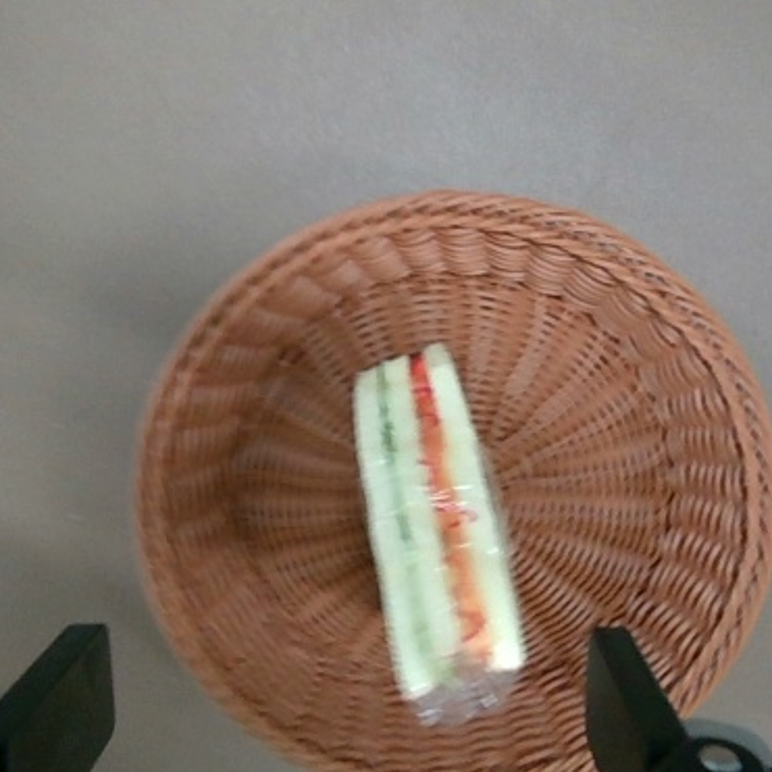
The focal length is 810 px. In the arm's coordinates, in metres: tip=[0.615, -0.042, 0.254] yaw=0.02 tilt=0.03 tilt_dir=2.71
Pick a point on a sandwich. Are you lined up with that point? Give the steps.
Sandwich: at (440, 531)
Spot straight below the gripper: (395, 434)
Error right in the picture ≈ 0.018 m
Error up in the picture ≈ -0.033 m
Picture right, in the arm's axes = (cos(yaw), sin(yaw)) = (cos(0.02), sin(0.02)) = (1.000, 0.020)
Picture up, in the arm's axes = (-sin(yaw), cos(yaw)) = (-0.020, 1.000)
Move = error right × picture right + error up × picture up = 0.018 × (1.000, 0.020) + (-0.033) × (-0.020, 1.000) = (0.019, -0.033) m
Target = tip + move = (0.615, -0.042) + (0.019, -0.033) = (0.634, -0.075) m
Distance to move = √(0.019² + (-0.033)²) = 0.038 m
Lined up (within 0.02 m)? 0.038 ≥ 0.02, so no
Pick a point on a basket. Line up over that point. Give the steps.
Basket: at (658, 494)
Spot straight below the gripper: (395, 434)
Error right in the picture ≈ 0.129 m
Error up in the picture ≈ -0.044 m
Picture right, in the arm's axes = (cos(yaw), sin(yaw)) = (cos(0.02), sin(0.02)) = (1.000, 0.020)
Picture up, in the arm's axes = (-sin(yaw), cos(yaw)) = (-0.020, 1.000)
Move = error right × picture right + error up × picture up = 0.129 × (1.000, 0.020) + (-0.044) × (-0.020, 1.000) = (0.130, -0.041) m
Target = tip + move = (0.615, -0.042) + (0.130, -0.041) = (0.745, -0.083) m
Distance to move = √(0.130² + (-0.041)²) = 0.136 m
Lined up already (within 0.02 m)? 0.136 ≥ 0.02, so no
